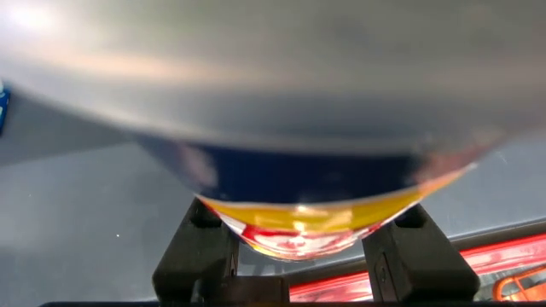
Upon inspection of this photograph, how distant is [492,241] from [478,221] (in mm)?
15

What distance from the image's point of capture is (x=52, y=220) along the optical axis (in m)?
0.201

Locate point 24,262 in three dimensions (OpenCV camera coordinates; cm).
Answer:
(-17.2, 7.5, 19.2)

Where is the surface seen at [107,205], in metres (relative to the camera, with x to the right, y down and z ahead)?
(-0.122, 0.038, 0.204)

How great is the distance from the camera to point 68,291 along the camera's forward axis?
0.183 m

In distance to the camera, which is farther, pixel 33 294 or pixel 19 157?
pixel 19 157

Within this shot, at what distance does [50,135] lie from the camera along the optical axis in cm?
22.6

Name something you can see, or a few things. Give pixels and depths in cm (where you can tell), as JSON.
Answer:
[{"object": "shelf", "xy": [77, 212], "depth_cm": 20.3}, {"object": "chip can", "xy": [298, 184]}]

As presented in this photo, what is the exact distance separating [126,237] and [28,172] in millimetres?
100

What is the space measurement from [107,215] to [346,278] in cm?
17.3

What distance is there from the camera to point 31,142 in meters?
0.225

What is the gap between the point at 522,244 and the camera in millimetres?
180

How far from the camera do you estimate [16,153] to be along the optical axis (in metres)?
0.222

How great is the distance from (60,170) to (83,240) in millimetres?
60

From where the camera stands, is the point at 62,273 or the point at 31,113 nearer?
the point at 62,273

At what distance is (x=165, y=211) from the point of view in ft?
0.657

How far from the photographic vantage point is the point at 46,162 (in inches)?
8.58
